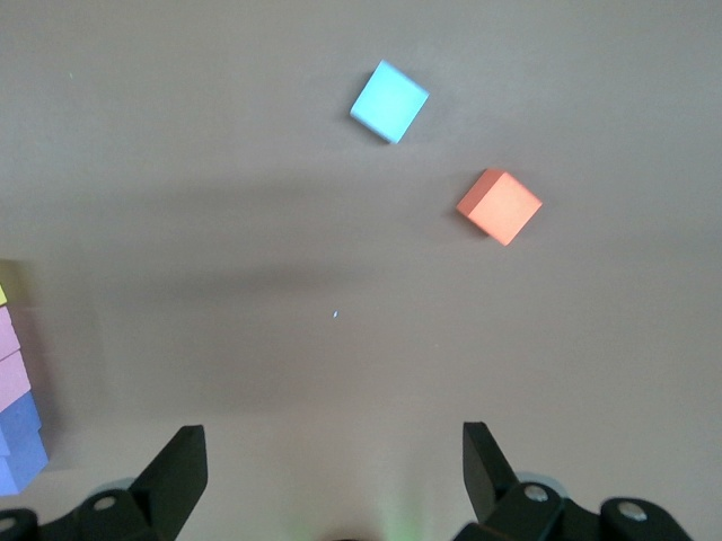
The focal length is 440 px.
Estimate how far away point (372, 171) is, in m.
0.529
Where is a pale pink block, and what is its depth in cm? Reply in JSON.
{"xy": [14, 377], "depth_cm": 56.4}
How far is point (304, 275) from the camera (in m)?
0.564
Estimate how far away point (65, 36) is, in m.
0.472
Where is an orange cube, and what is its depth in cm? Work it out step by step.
Pixel: (498, 203)
Edges: (474, 184), (524, 225)
Size in pixels = √((524 − 474)² + (225 − 184)²) = 65 px
Physical size ≈ 7.7 cm
Distance = focal length × physical size ÷ size in pixels = 440 × 7.7 ÷ 65 = 52.1 cm
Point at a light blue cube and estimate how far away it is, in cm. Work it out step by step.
Pixel: (389, 102)
Edges: (371, 129), (406, 76)
Size in pixels = √((406 − 371)² + (129 − 76)²) = 64 px
Physical size ≈ 6.4 cm
Distance = focal length × physical size ÷ size in pixels = 440 × 6.4 ÷ 64 = 44.0 cm
